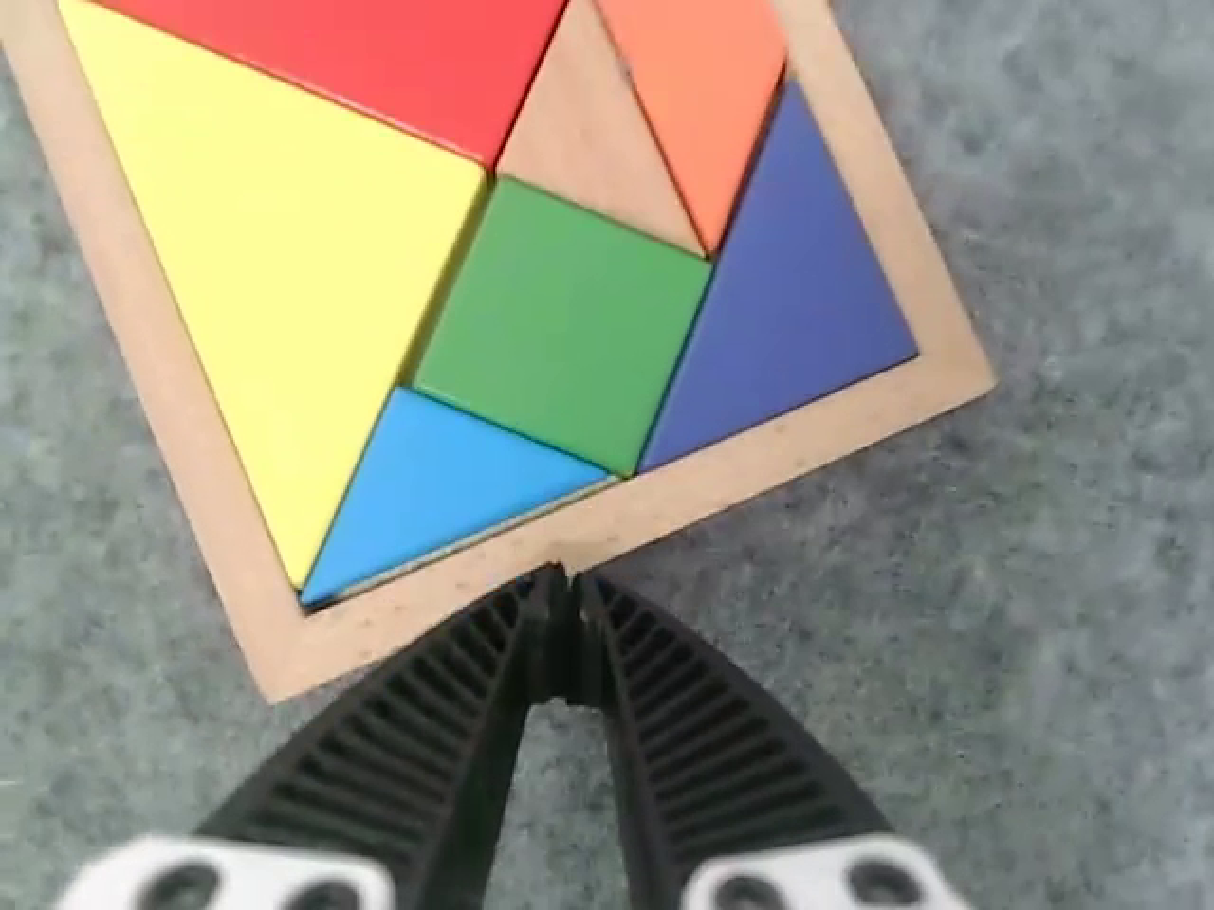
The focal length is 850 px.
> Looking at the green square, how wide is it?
3.6cm
